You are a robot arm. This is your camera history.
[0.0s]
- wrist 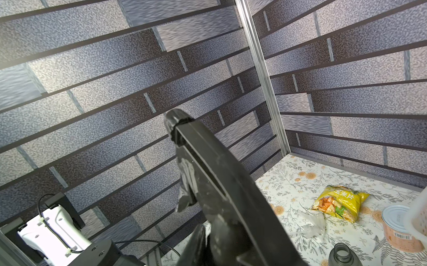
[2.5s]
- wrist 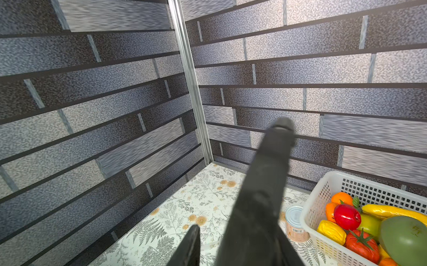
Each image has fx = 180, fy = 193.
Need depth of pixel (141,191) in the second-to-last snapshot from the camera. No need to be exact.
69 cm

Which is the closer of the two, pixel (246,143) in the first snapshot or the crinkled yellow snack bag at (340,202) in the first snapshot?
The crinkled yellow snack bag at (340,202) in the first snapshot

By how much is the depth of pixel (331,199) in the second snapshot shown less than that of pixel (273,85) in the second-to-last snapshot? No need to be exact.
29 cm

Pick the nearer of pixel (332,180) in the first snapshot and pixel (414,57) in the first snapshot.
Pixel (414,57) in the first snapshot

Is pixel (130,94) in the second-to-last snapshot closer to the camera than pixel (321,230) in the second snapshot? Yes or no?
No

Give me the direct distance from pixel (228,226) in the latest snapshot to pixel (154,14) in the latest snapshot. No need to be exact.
81 cm

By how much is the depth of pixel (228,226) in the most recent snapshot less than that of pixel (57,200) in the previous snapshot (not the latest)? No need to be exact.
31 cm

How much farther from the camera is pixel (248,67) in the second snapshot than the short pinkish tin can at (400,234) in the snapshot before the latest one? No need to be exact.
31 cm

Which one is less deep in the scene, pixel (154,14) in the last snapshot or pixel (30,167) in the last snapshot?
Pixel (30,167) in the last snapshot

